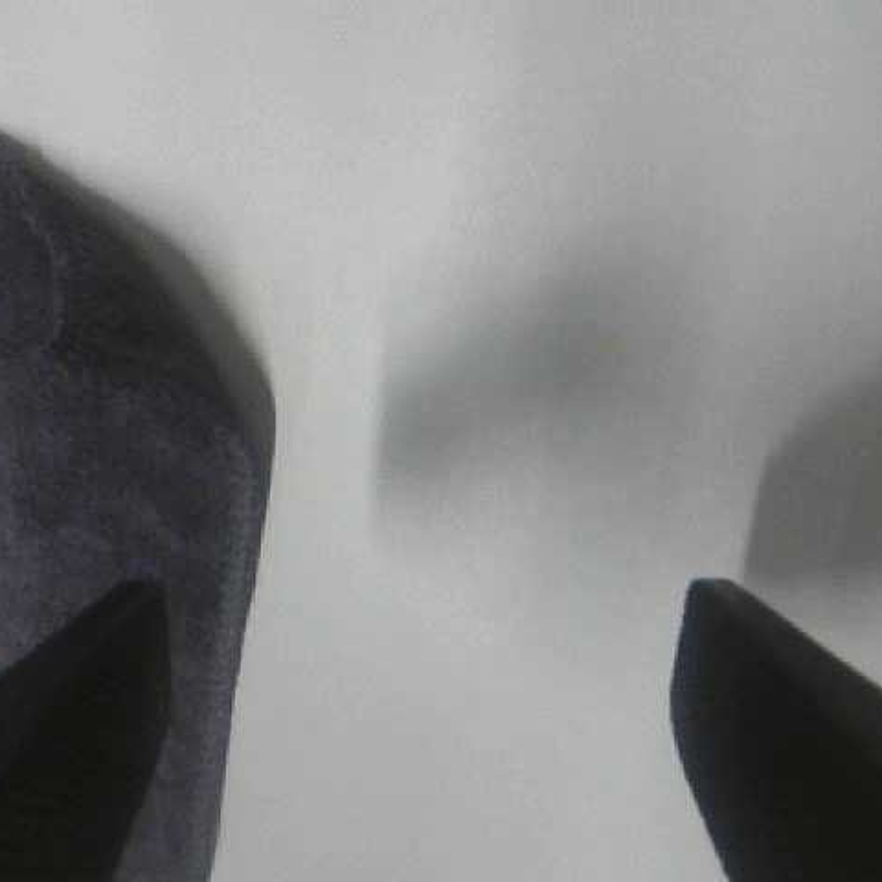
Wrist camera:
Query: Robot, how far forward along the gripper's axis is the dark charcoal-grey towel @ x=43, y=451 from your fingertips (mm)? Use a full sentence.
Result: The along-axis distance from the fingertips to the dark charcoal-grey towel @ x=43, y=451 works out to 73 millimetres.
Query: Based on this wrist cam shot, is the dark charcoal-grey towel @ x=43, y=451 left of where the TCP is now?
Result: yes
